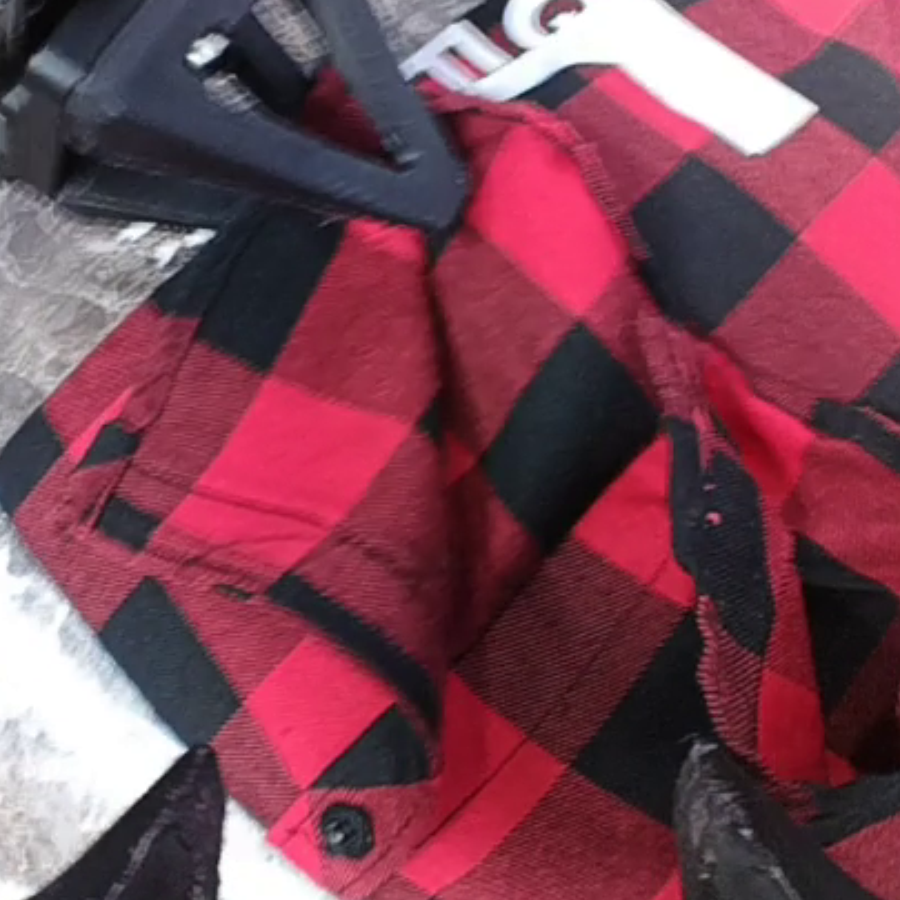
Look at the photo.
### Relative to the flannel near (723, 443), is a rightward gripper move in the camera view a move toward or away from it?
toward

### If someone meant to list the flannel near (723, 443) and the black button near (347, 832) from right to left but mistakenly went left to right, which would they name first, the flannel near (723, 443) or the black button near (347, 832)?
the black button

